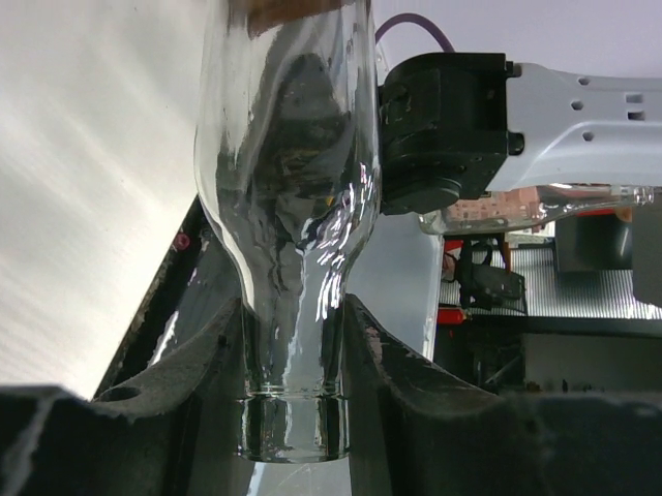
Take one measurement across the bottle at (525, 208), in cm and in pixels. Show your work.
Real size: about 33.4 cm
Opposite edges: (420, 223), (653, 190)
Size in pixels = sqrt((653 - 420)^2 + (223 - 190)^2) = 235 px
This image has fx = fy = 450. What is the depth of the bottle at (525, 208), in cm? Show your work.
Depth = focal length * real size / size in pixels = 450 * 33.4 / 235 = 64.0 cm
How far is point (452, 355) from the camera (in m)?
4.18
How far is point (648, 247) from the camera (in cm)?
80.5
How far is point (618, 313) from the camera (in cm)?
368.7
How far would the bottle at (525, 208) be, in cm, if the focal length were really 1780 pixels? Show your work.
Depth = focal length * real size / size in pixels = 1780 * 33.4 / 235 = 253.0 cm
